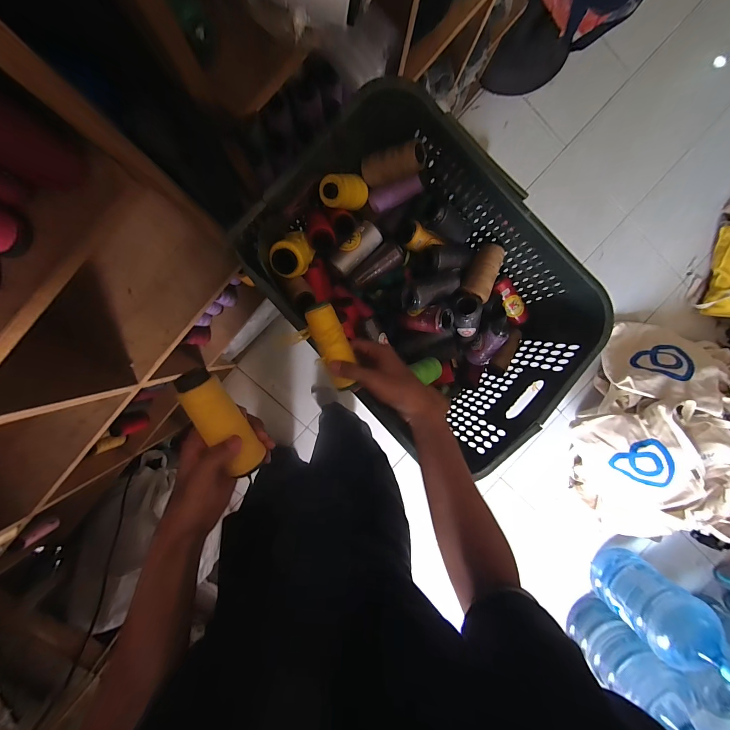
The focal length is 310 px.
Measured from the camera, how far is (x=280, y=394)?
1.28 metres

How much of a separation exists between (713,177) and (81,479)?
2382 millimetres

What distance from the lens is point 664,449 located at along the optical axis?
1068 mm

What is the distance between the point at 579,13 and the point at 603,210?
2.121 feet

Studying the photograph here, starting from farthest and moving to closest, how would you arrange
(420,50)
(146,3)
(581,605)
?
(581,605) > (420,50) > (146,3)

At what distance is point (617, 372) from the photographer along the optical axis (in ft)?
3.94

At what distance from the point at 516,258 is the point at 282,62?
47.1 centimetres

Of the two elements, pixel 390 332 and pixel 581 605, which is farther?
pixel 581 605

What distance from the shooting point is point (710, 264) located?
127.2cm

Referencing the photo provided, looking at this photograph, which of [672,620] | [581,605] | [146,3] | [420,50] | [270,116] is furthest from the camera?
[581,605]

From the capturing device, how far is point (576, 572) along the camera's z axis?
4.785 feet

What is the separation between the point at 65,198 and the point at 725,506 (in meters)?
1.96

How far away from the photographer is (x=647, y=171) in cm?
120.3

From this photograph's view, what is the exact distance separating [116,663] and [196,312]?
50.8cm

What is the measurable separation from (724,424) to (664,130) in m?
1.19

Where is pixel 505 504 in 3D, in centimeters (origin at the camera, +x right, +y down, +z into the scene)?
(71.0, 70.2, 156.8)

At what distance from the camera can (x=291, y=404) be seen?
128.5 cm

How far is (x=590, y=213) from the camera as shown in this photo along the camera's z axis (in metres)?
1.26

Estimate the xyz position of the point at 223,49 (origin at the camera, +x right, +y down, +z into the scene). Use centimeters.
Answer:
(-13.9, -30.9, 30.5)

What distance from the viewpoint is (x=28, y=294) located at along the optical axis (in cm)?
29.3

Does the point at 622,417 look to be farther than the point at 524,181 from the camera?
No

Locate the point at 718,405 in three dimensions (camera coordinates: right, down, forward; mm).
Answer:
(1215, 139, 1070)

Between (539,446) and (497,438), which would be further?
(539,446)
